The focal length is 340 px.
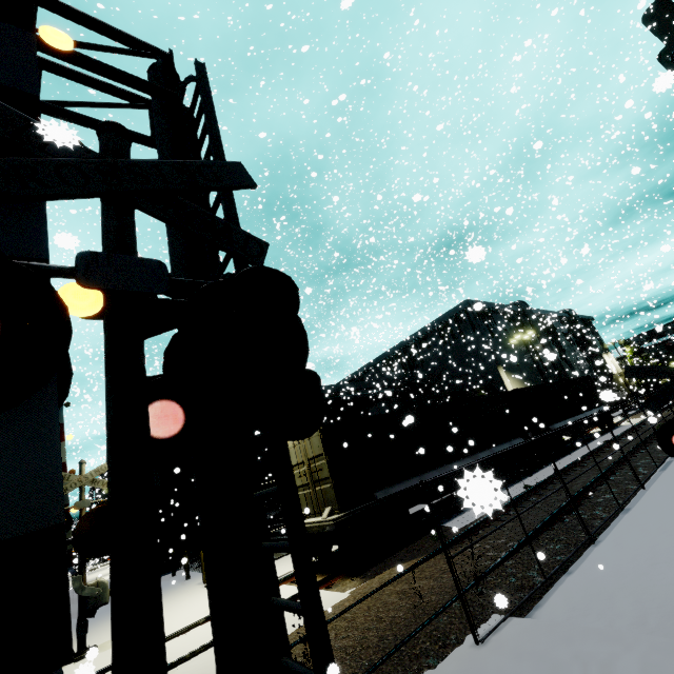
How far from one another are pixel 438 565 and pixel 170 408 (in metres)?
7.87

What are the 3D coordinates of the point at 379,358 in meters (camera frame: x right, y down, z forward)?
(5.92, 3.00, 46.81)

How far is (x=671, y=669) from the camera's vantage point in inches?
127

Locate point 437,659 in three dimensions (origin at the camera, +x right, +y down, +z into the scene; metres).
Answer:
(1.32, 4.23, 4.42)

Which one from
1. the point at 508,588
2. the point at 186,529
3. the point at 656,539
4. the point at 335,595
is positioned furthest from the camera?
the point at 186,529

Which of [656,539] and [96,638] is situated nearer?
[656,539]

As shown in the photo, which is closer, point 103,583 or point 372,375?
point 103,583

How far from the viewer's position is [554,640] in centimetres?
412

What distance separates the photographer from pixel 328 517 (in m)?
9.93

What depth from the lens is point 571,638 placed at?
13.3 feet

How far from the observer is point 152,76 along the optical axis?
5.10m

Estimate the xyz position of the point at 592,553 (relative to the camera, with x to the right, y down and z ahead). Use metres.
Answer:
(4.92, 4.17, 6.49)

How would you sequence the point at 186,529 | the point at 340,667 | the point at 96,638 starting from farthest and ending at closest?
1. the point at 186,529
2. the point at 96,638
3. the point at 340,667

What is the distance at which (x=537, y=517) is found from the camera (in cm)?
920

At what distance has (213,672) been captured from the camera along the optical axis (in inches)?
236

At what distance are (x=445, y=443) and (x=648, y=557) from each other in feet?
26.6

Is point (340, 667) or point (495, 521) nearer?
point (340, 667)

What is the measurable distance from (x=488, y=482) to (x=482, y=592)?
5746 millimetres

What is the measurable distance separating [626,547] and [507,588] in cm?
263

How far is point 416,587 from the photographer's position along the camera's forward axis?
270 inches

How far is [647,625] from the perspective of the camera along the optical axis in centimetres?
423

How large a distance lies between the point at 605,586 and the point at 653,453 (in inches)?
431

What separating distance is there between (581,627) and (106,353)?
6.06 metres
